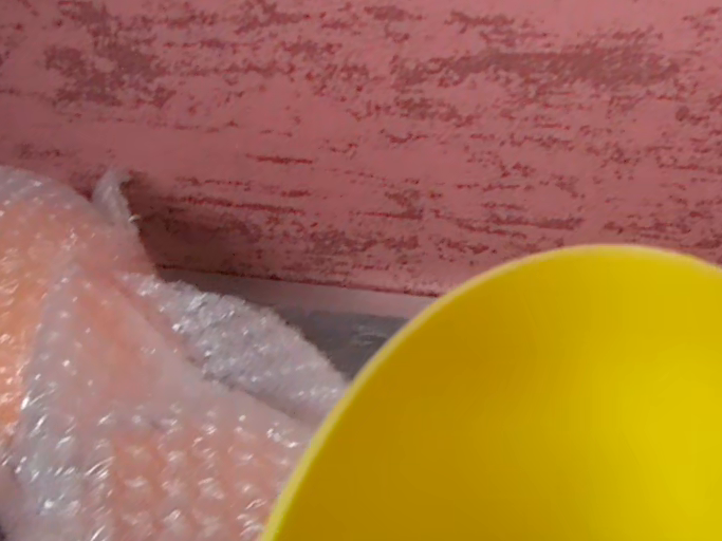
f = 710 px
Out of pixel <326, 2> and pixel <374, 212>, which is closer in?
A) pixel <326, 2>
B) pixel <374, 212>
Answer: A
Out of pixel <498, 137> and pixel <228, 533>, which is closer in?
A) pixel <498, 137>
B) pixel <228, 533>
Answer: B
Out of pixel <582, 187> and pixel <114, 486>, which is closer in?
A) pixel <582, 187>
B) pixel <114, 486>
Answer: B
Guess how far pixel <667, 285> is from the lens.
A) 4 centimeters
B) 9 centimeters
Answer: B
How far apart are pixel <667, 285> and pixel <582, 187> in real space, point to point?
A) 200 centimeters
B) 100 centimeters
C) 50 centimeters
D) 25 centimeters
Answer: D
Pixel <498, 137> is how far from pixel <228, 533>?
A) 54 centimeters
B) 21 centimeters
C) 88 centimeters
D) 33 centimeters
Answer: B
